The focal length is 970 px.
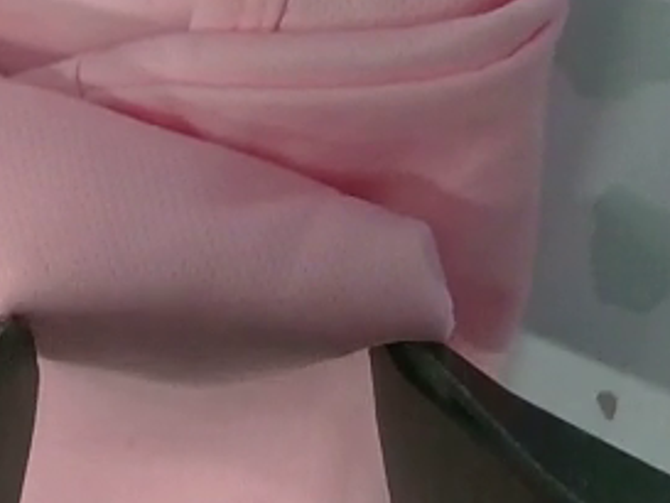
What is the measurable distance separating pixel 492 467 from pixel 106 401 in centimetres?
10.3

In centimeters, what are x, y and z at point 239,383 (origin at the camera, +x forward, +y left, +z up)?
(17.1, 1.7, -2.3)

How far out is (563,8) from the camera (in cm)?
12.8

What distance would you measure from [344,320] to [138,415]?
2.35 inches

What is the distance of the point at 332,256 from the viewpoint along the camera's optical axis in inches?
5.38

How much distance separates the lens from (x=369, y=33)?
13.6 centimetres

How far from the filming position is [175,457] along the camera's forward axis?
0.182 meters

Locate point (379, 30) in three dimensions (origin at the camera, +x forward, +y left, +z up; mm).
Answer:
(136, -6, 31)

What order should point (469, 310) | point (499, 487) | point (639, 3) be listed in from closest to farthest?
point (499, 487) → point (639, 3) → point (469, 310)

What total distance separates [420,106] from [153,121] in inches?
1.73

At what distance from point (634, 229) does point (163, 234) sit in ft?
0.223

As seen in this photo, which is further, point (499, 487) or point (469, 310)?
point (469, 310)

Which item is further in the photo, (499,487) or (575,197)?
(575,197)

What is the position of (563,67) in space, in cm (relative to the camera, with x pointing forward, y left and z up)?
(13.9, -3.2, 2.6)

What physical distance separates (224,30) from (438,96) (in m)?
0.036

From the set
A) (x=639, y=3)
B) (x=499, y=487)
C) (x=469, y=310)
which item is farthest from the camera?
(x=469, y=310)

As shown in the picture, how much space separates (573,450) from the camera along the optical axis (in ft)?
0.318

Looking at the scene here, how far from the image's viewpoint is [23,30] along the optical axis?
169 mm

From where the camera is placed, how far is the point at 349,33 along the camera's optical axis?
0.137m

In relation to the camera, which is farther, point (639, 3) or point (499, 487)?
point (639, 3)

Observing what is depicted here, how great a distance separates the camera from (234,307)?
138 millimetres

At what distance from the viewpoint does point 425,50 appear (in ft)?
0.433
